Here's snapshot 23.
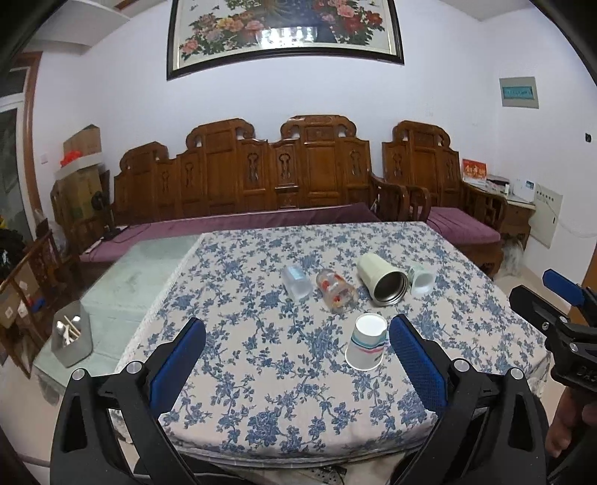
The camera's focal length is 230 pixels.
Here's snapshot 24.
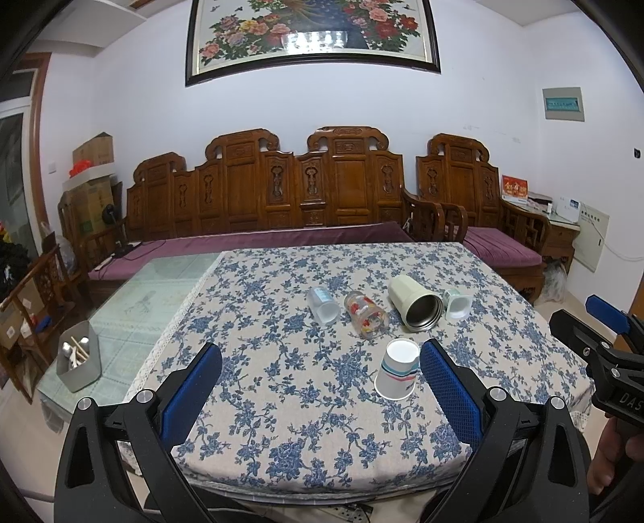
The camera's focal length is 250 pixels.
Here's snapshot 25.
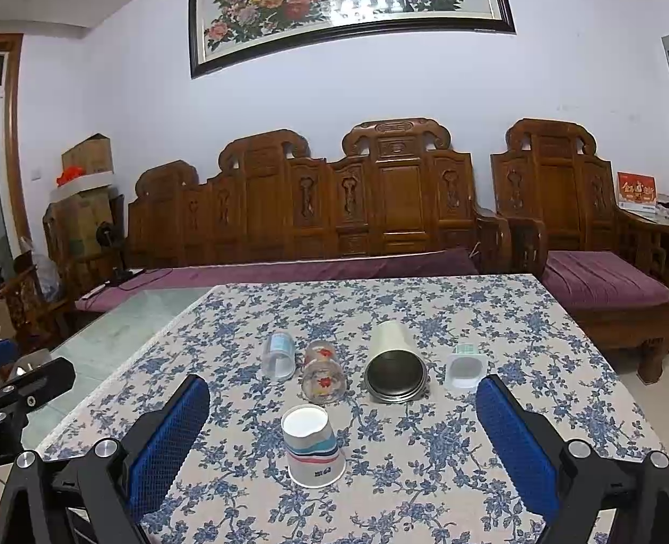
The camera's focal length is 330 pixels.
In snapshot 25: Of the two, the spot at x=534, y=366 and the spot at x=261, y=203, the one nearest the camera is the spot at x=534, y=366.
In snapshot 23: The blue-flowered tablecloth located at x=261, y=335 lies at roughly 43.6 centimeters from the camera.
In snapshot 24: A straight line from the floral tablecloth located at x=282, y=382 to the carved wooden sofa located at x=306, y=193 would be 132.2 centimeters long.
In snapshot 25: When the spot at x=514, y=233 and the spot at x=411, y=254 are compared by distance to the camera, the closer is the spot at x=514, y=233.
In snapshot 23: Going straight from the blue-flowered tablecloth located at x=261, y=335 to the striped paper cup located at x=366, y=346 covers 21.2 centimeters.
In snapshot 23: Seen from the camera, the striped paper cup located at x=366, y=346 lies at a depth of 32.7 centimeters.
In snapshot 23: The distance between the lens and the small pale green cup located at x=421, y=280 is 50.3 centimeters.
